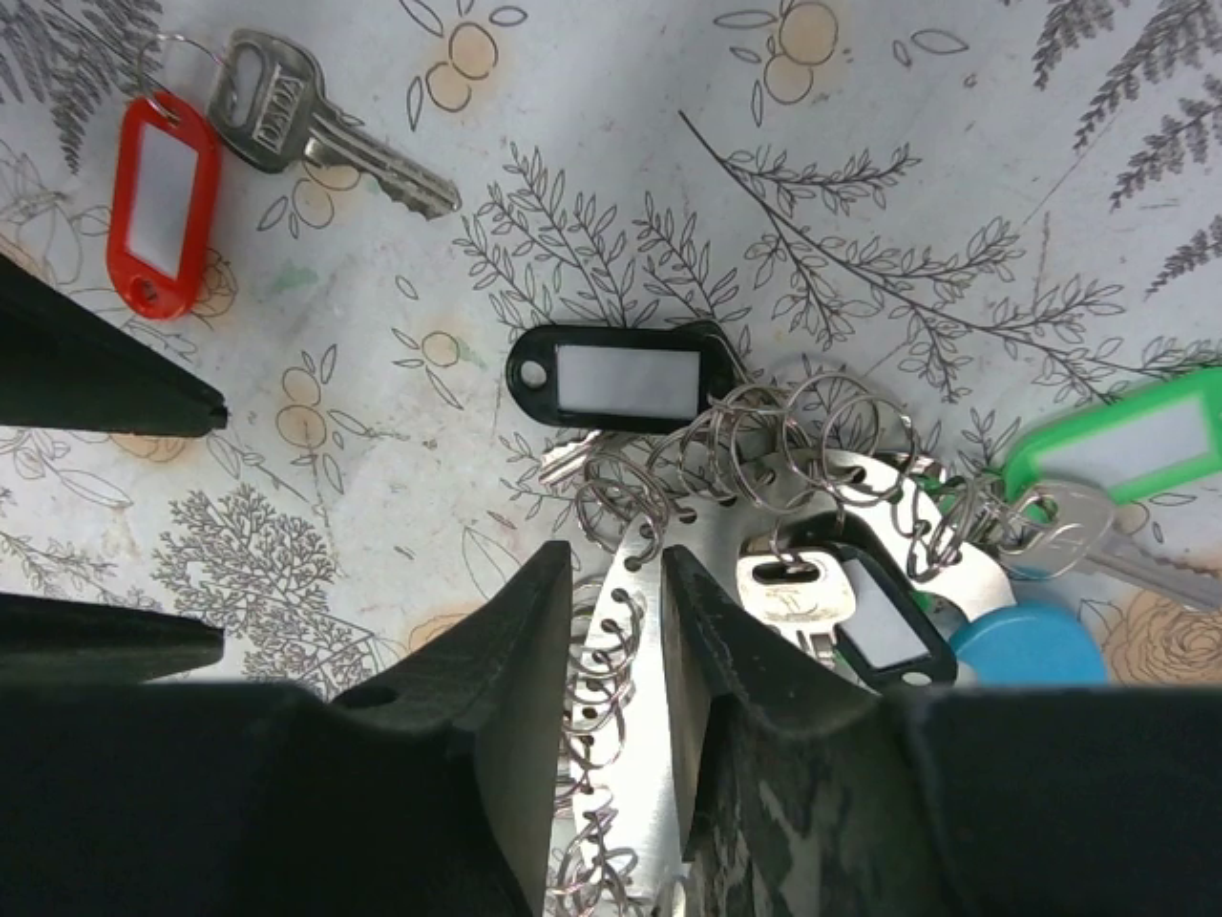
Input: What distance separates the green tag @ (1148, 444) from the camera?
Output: Its depth is about 14.7 centimeters.
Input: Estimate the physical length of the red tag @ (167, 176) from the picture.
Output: Somewhere around 4.7 centimeters.
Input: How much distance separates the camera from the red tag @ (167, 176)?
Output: It's roughly 15.3 centimeters from the lens.
